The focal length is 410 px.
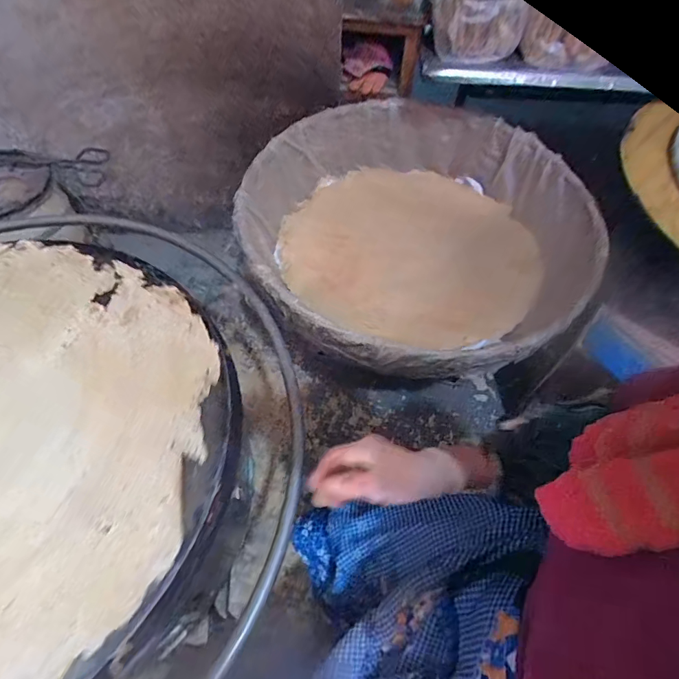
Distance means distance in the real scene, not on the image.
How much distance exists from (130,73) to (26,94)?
1.018ft

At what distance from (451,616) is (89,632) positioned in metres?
0.382

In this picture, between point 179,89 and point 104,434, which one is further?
point 179,89

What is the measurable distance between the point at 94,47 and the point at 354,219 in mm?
757

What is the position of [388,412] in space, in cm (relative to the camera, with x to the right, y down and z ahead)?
(13.2, 19.7, 111.1)

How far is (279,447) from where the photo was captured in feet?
3.485

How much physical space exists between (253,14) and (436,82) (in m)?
0.448

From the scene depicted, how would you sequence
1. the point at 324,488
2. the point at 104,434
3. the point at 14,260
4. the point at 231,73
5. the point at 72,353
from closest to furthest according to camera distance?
the point at 324,488 → the point at 104,434 → the point at 72,353 → the point at 14,260 → the point at 231,73

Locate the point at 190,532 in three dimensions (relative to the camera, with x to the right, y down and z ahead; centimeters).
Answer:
(-16.5, 21.3, 45.5)

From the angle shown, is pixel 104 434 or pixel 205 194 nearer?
pixel 104 434

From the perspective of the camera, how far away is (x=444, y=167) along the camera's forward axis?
1135mm

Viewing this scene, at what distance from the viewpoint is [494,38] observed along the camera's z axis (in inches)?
31.86

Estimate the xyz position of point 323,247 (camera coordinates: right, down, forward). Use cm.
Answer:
(-4.0, -22.5, 101.3)

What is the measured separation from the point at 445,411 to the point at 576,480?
859mm

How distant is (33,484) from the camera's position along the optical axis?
1.583 feet

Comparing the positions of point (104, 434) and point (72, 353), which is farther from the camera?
point (72, 353)

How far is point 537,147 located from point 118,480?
1.032 metres

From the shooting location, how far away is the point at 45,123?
3.837 feet

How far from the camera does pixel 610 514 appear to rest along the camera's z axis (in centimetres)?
25.3

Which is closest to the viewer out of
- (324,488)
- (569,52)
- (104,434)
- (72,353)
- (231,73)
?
(324,488)

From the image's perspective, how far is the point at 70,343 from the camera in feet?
1.879

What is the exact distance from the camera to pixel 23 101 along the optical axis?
112.3 cm

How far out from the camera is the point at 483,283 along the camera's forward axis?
0.950m
